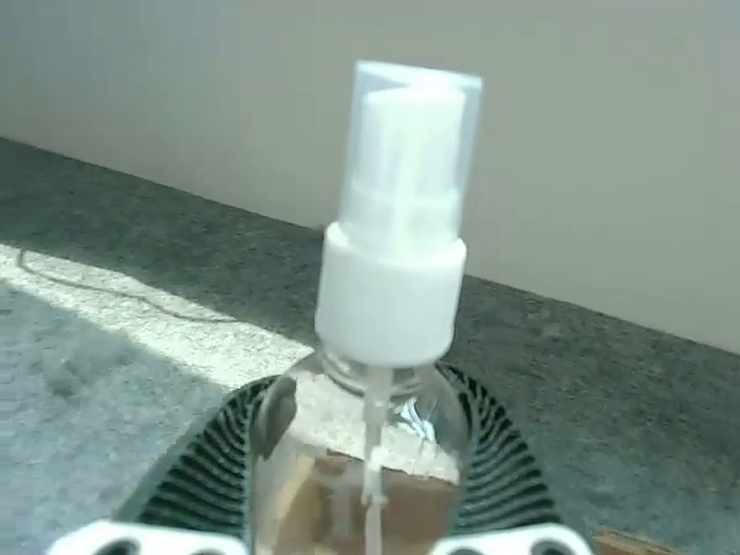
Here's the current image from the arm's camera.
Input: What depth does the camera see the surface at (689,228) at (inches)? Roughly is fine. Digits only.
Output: 10
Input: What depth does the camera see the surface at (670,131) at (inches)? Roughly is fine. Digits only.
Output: 10
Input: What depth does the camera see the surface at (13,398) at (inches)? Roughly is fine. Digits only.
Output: 9
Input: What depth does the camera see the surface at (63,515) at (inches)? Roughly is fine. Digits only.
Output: 7
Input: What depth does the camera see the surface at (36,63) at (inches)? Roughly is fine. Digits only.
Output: 16
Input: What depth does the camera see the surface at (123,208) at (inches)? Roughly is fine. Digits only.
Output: 14
